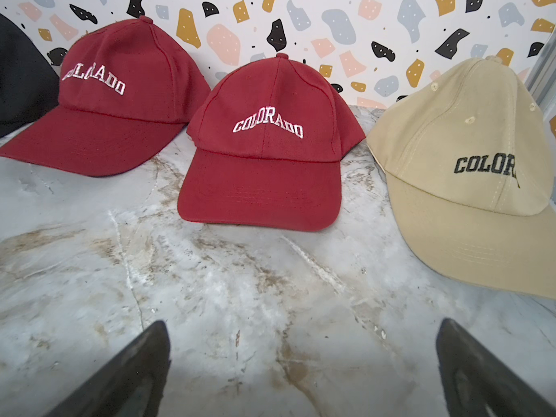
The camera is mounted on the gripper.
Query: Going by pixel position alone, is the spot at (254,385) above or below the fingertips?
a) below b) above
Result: a
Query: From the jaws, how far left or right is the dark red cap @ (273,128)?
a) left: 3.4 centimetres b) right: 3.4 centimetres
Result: a
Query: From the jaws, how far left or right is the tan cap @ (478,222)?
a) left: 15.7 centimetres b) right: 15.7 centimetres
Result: b
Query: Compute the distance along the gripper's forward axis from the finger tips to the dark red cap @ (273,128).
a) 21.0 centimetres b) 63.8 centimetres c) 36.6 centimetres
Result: a
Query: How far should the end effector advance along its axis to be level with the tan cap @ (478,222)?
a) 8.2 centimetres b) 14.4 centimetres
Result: b
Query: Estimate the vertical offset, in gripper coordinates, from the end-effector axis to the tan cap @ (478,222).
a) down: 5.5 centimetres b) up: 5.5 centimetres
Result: a
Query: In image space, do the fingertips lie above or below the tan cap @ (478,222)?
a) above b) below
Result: b
